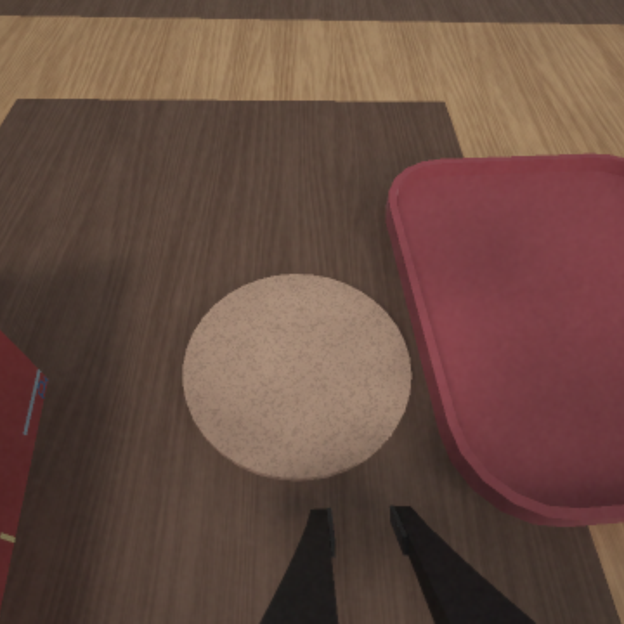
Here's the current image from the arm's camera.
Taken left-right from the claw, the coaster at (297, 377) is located 0.9 inches to the left.
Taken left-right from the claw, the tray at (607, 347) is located 4.5 inches to the right.
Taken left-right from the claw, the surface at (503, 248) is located 3.2 inches to the right.
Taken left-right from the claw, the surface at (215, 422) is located 2.1 inches to the left.
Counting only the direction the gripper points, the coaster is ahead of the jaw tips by 1.2 inches.
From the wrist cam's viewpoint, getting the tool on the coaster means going up.
